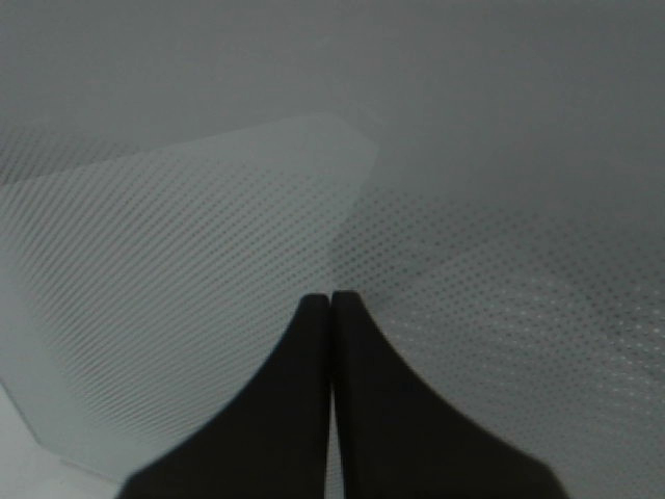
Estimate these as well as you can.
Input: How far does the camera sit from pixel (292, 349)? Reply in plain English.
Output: From where the picture was taken, pixel (292, 349) is about 0.091 m away.
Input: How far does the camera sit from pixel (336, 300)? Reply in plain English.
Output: From where the picture was taken, pixel (336, 300) is about 0.113 m away.
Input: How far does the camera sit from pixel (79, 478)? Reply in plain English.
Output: From where the picture was taken, pixel (79, 478) is about 0.266 m away.
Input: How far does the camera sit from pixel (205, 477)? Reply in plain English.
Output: From where the picture was taken, pixel (205, 477) is about 0.057 m away.
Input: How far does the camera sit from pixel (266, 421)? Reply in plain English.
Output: From where the picture was taken, pixel (266, 421) is about 0.070 m away.
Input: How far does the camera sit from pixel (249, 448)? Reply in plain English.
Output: From where the picture was taken, pixel (249, 448) is about 0.063 m away.
